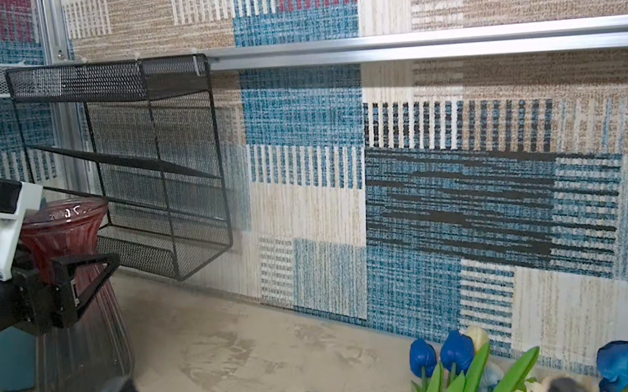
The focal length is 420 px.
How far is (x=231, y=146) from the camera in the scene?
73.0 cm

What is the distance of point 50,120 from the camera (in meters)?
0.874

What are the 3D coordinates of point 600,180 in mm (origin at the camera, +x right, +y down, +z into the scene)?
(341, -18, 476)

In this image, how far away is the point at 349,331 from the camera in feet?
2.048

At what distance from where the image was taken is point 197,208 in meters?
0.778

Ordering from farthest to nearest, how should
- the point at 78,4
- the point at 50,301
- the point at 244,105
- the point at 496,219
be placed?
1. the point at 78,4
2. the point at 244,105
3. the point at 496,219
4. the point at 50,301

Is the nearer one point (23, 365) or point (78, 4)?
point (23, 365)

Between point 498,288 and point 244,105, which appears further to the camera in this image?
point 244,105

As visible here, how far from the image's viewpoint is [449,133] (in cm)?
54.7

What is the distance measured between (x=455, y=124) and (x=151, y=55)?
542 mm

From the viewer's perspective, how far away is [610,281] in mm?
495

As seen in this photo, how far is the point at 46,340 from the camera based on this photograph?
0.495 m

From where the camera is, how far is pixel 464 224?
1.861 feet

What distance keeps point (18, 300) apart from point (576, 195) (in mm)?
615

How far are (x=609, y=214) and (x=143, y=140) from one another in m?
0.754

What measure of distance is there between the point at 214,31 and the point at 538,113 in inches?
19.68

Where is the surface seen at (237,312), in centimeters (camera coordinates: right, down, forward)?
(-12.0, 17.4, 70.0)

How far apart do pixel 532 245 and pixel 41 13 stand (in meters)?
0.950

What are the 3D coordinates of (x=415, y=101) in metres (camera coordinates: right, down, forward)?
(0.139, -0.122, 0.558)

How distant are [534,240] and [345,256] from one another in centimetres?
27.4

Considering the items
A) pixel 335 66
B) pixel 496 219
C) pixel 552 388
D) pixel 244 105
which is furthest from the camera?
pixel 244 105

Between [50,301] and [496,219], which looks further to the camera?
[496,219]

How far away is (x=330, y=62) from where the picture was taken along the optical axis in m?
0.548
